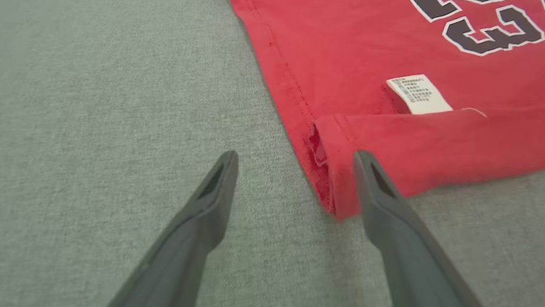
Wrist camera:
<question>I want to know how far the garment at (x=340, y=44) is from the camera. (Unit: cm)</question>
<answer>20.6 cm or so.</answer>
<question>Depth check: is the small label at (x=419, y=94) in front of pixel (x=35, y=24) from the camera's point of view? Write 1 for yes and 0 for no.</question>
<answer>1</answer>
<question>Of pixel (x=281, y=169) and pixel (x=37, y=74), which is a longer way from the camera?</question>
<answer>Pixel (x=37, y=74) is more distant.</answer>
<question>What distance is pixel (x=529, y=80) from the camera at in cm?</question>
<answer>Looks like 17.9 cm.</answer>
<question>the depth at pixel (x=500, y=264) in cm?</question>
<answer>Around 12.2 cm.</answer>
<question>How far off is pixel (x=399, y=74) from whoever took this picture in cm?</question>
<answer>Maybe 18.3 cm.</answer>
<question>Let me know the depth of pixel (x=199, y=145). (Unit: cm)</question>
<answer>Looks like 15.7 cm.</answer>
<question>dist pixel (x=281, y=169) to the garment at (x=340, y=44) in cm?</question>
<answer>It's about 11.3 cm.</answer>
